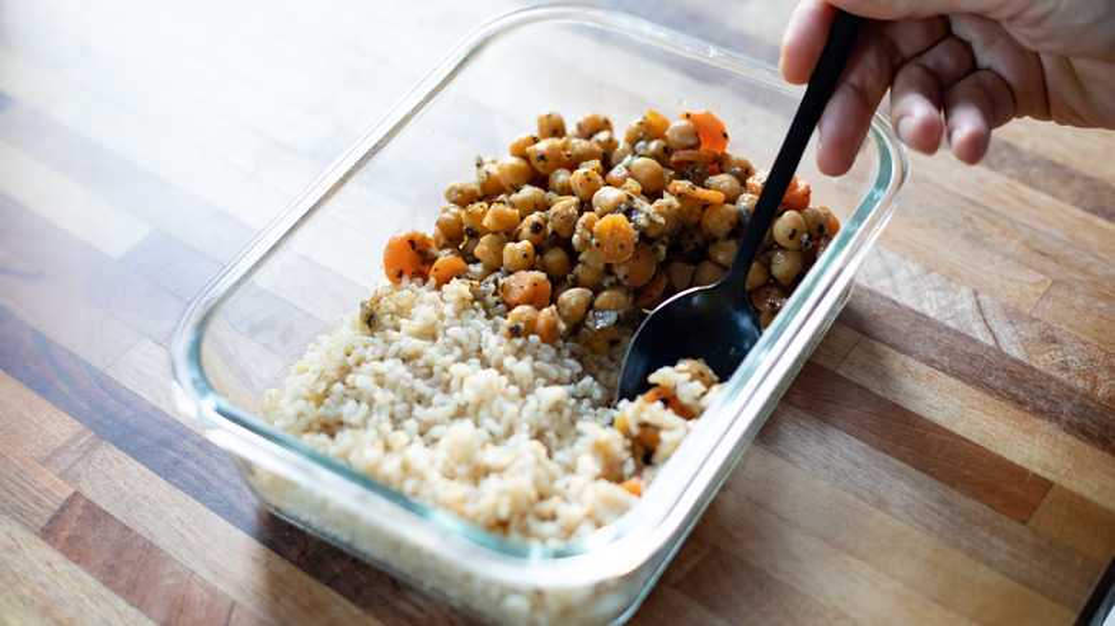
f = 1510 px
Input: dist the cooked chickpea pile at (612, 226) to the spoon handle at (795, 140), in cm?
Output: about 5.5 cm
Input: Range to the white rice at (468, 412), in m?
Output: about 0.393 m
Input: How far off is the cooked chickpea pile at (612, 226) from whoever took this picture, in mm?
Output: about 416 mm
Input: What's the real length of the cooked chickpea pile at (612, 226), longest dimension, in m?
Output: about 0.127 m
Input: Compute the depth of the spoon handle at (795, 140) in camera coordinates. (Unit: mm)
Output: about 405 mm
